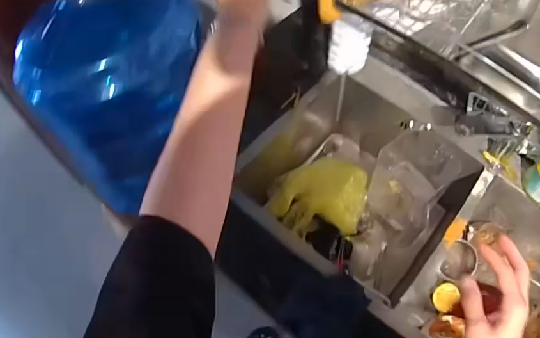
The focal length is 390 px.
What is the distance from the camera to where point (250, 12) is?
0.278 m

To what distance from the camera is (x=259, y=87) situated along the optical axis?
79.8cm

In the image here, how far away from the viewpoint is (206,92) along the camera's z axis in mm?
293

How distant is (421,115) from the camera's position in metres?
0.788

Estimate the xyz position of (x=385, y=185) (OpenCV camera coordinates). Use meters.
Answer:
(0.271, 0.039, 0.892)

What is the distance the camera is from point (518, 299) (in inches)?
11.94

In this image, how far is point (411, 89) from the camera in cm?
81.6

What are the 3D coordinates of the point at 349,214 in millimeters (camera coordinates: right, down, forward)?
(175, 102, 857)

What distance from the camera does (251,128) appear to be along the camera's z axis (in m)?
0.779

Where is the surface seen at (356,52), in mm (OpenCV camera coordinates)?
(180, -241, 773)

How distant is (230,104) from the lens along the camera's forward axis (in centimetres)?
30.8

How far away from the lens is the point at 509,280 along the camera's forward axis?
0.318 m
